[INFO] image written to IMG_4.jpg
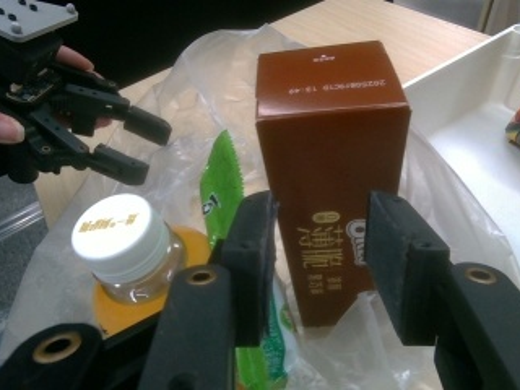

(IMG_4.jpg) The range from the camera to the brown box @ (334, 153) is 130 millimetres.
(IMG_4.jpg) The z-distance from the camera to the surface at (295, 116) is 120 millimetres.
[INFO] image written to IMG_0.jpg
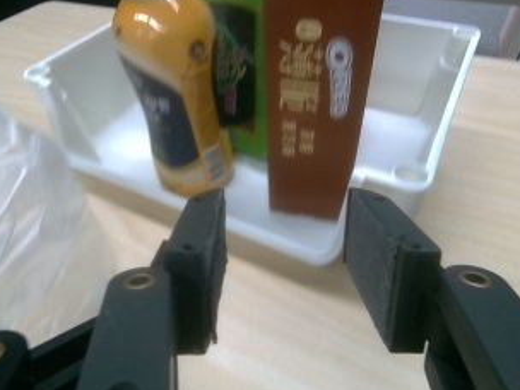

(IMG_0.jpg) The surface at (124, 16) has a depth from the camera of 199 millimetres.
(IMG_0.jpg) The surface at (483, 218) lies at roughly 262 millimetres from the camera.
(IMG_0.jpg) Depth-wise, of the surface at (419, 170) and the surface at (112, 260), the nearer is the surface at (419, 170).
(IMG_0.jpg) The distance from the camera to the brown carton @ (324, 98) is 196 millimetres.
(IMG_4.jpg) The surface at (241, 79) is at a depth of 325 millimetres.
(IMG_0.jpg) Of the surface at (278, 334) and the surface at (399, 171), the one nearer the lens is the surface at (399, 171).
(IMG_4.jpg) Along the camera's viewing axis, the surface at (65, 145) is 263 millimetres out.
